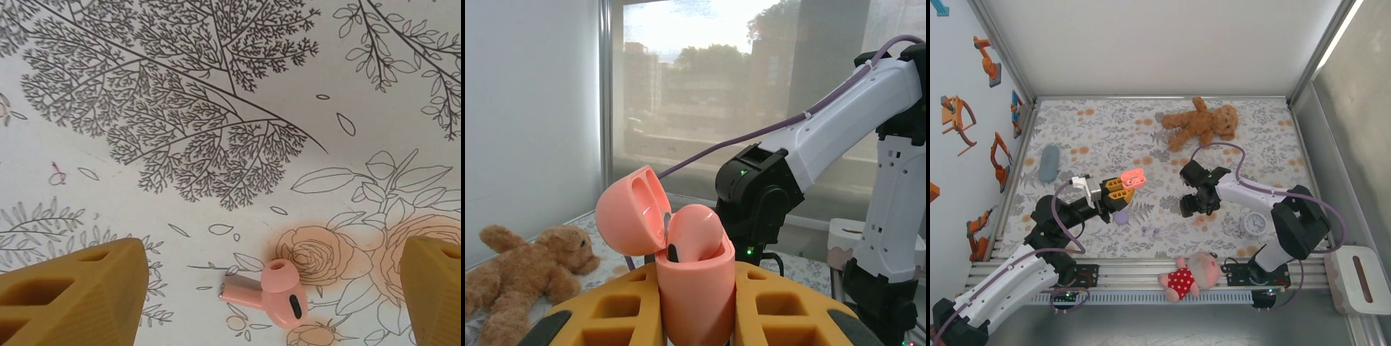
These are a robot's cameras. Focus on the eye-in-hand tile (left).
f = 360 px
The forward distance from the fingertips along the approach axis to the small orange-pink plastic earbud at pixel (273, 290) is 1.5 cm.
